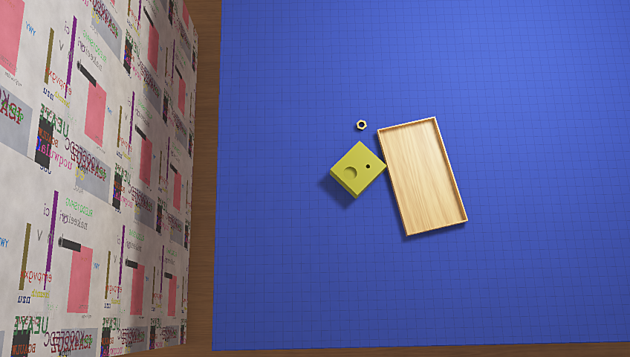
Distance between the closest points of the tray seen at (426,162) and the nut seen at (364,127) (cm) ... 2.4
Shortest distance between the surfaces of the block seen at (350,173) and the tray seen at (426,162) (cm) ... 0.6
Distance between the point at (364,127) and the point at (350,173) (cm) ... 11.2
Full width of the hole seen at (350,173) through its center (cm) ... 2.7
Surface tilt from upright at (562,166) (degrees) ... 90
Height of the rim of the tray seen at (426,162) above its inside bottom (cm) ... 1.4
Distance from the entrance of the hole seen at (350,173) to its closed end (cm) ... 0.7
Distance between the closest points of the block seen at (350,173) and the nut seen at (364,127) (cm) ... 3.4
